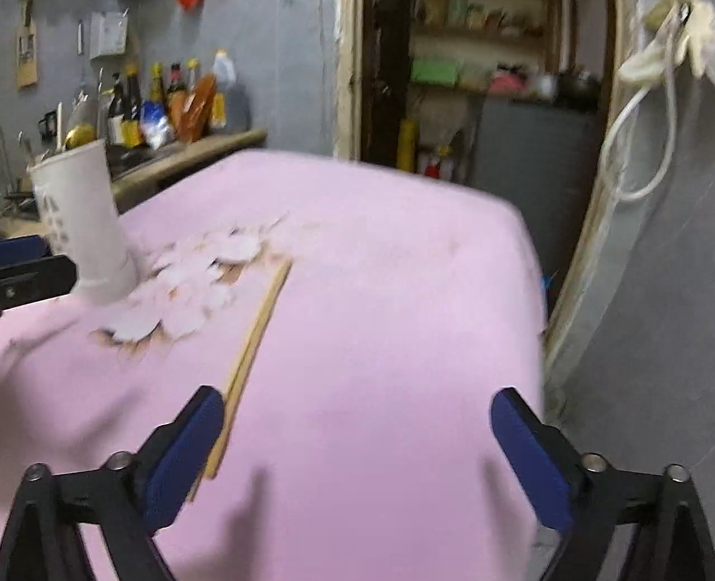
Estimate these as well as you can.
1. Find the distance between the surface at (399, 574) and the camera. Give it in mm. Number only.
98
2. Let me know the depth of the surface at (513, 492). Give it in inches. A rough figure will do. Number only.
5
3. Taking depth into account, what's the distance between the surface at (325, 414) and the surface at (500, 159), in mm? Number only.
1157
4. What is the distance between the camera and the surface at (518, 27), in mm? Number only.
1388
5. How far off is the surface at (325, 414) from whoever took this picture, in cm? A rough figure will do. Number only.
16
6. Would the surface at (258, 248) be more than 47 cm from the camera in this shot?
No
